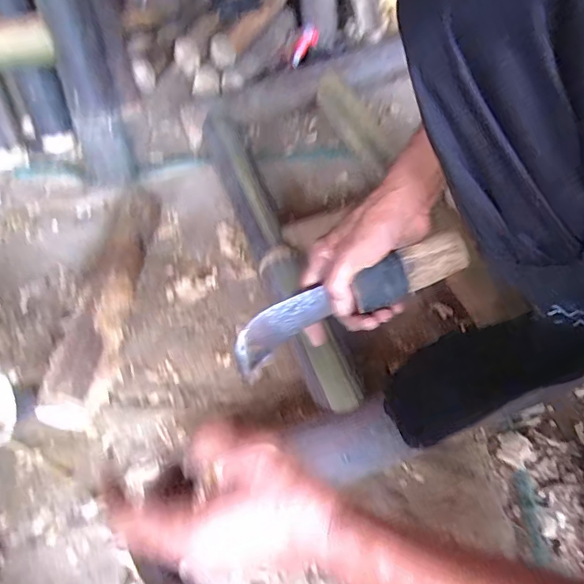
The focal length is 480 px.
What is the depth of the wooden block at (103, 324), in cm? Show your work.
Edges: (151, 191), (60, 430)
True span parallel to the image plane ≈ 35.3 cm
Span in pixels = √((151 − 60)² + (430 − 191)²) = 256 px
Distance from the camera = focal length × true span ÷ span in pixels = 480 × 35.3 ÷ 256 = 66.2 cm
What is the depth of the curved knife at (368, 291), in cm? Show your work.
Edges: (234, 356), (461, 239)
True span parallel to the image plane ≈ 23.7 cm
Span in pixels = √((461 − 234)² + (356 − 239)²) = 255 px
Distance from the camera = focal length × true span ÷ span in pixels = 480 × 23.7 ÷ 255 = 44.6 cm
